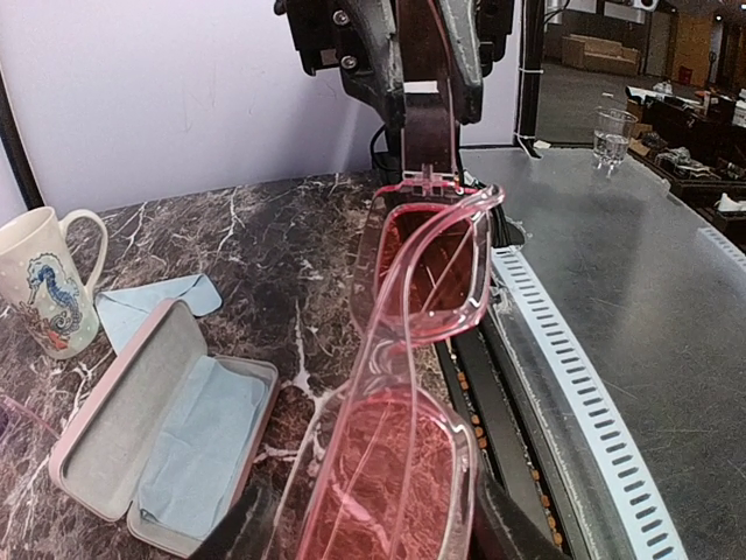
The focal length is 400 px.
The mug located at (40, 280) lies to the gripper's left.
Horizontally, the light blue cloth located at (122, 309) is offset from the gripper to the left.
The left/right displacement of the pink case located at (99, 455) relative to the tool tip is one hundred sixty-three millimetres to the left.
